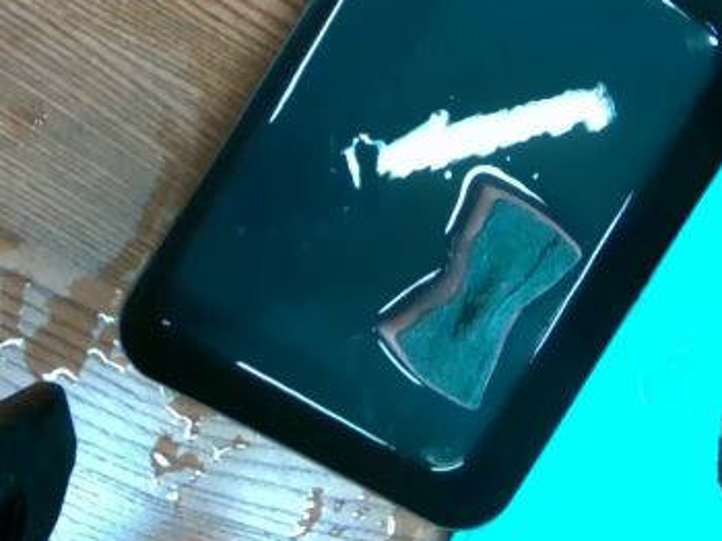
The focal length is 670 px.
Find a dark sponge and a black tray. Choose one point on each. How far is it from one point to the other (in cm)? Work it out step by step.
Dark sponge: at (479, 302), depth ≈ 32.1 cm
Black tray: at (273, 120), depth ≈ 29.8 cm
Offset in the image plane ≈ 12.7 cm
Depth offset = 32.1 - 29.8 = 2.3 cm
Straight-line distance = √(offset in the image plane² + depth offset²) = √(12.7² + 2.3²) = 12.9 cm
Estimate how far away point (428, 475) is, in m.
0.33
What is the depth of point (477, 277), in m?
0.32
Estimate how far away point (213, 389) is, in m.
0.30
